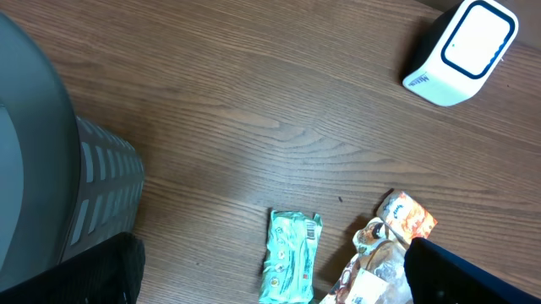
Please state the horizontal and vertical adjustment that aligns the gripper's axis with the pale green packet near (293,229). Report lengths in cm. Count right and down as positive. +3.0, +18.2
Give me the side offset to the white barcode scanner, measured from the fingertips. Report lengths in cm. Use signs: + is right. +26.0
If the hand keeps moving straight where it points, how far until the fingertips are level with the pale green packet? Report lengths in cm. 21.5
